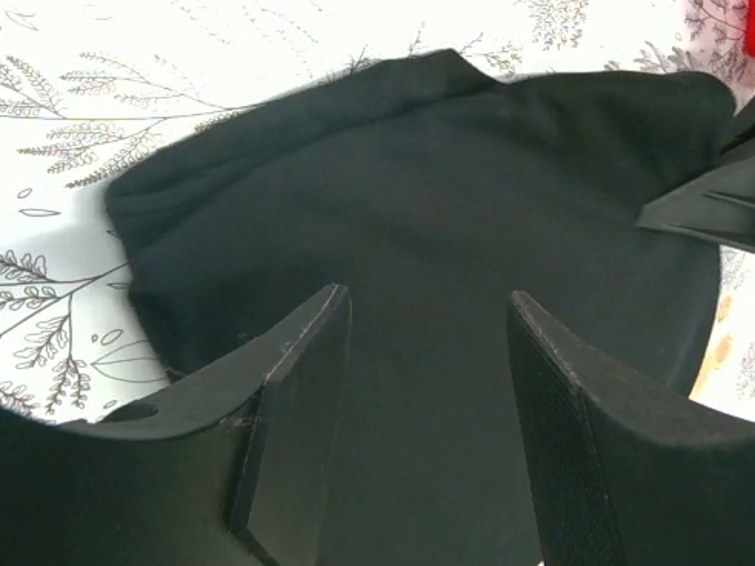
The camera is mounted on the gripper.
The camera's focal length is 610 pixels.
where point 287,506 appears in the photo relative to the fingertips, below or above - below
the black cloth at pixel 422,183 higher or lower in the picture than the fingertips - higher
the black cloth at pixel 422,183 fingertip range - 0.087m
